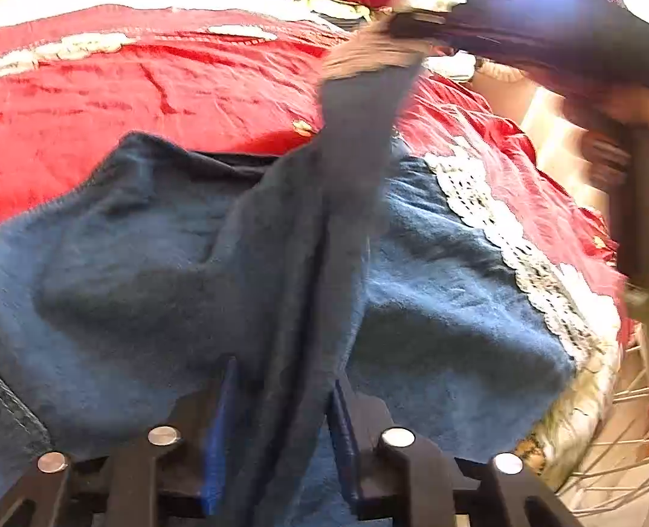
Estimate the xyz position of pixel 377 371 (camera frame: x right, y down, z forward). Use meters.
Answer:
(0.023, 0.045, 0.152)

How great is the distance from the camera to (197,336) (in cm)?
11.9

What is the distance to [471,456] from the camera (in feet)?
0.474

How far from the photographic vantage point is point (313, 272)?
0.120m

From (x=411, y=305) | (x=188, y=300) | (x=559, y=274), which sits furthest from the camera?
(x=559, y=274)

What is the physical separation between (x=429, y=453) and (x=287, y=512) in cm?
6.0

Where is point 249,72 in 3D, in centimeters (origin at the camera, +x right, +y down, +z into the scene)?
(-7.4, -20.0, 34.7)

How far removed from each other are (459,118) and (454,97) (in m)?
0.101

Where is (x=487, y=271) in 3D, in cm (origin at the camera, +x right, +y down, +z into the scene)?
(10.9, 0.4, 23.1)

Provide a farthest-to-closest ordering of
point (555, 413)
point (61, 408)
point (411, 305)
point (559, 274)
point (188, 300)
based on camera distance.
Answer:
point (559, 274), point (555, 413), point (411, 305), point (188, 300), point (61, 408)

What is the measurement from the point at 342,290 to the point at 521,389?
0.138 meters

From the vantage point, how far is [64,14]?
1.256ft

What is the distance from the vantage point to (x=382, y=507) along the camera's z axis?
0.063m

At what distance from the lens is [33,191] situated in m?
0.156

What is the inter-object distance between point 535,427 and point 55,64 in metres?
0.488

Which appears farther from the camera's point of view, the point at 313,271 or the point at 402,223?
the point at 402,223

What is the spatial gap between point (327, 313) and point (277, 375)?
2.5 cm

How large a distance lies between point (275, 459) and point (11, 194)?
0.192 m

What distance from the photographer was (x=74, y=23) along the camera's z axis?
14.45 inches

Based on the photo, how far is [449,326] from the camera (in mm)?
174

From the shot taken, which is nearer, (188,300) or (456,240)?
(188,300)

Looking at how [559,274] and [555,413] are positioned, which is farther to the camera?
[559,274]

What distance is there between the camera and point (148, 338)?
0.376 ft
